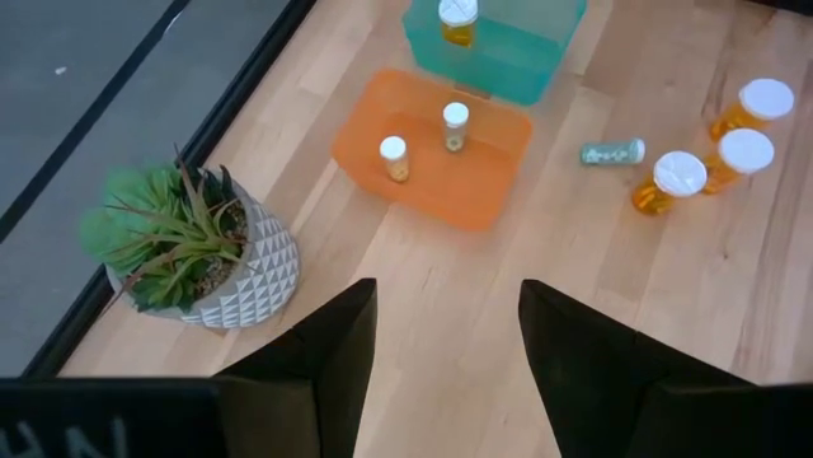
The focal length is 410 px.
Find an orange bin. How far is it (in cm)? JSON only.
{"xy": [455, 188], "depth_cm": 47.6}
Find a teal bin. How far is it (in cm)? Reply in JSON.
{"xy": [510, 69], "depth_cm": 45.5}
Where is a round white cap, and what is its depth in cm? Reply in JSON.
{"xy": [746, 146], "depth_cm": 39.4}
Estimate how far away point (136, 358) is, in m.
0.440
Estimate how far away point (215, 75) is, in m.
1.637
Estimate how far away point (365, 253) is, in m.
0.459
